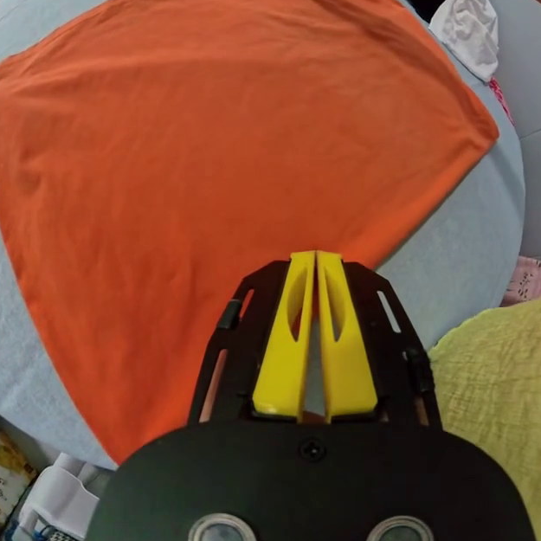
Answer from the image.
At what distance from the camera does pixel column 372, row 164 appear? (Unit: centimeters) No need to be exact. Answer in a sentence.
From where the picture was taken, pixel column 372, row 164 is about 24 centimeters away.
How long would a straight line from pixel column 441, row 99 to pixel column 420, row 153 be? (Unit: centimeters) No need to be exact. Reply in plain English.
Straight-line distance, pixel column 441, row 99 to pixel column 420, row 153: 18 centimeters.
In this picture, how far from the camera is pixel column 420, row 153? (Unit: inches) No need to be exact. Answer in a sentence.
In camera coordinates, pixel column 420, row 153 has a depth of 11 inches.
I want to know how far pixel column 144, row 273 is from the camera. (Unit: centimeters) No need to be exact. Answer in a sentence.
Pixel column 144, row 273 sits 18 centimeters from the camera.
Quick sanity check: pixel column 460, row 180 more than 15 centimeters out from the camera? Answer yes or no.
Yes.
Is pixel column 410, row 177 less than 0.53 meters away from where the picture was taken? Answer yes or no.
Yes.
